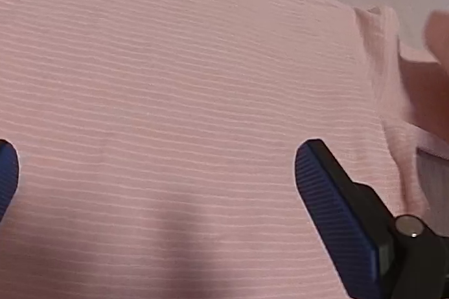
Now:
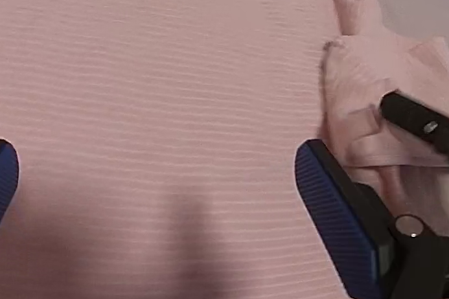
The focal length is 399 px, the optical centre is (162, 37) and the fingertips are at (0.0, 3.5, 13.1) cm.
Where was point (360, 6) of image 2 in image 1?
[381, 20]
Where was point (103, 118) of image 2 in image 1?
[157, 106]
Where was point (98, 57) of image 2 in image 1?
[151, 53]
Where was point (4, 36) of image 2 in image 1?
[67, 30]
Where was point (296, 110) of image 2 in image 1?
[321, 110]
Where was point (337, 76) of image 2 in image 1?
[359, 82]
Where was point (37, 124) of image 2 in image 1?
[100, 108]
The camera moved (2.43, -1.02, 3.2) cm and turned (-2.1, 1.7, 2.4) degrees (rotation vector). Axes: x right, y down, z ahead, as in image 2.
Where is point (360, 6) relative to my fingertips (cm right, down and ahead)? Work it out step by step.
In image 1: (381, 20)
Lens distortion: too large to triangulate
Depth by eye ≈ 31.9 cm
Right of the camera ≈ 17.4 cm
Down from the camera ≈ -2.8 cm
Offset = (right, down, depth) − fingertips = (17.4, -2.8, 31.9) − (0.0, 3.5, 13.1) = (17.4, -6.3, 18.8) cm
Would closing now pinch that exact spot? no
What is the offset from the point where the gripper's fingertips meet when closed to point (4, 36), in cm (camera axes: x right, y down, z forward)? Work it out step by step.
In image 1: (67, 30)
Lens distortion: too large to triangulate
Depth by eye ≈ 22.3 cm
Right of the camera ≈ -9.4 cm
Down from the camera ≈ -0.1 cm
Offset = (right, down, depth) − fingertips = (-9.4, -0.1, 22.3) − (0.0, 3.5, 13.1) = (-9.4, -3.6, 9.2) cm
Would closing now pinch that exact spot? no
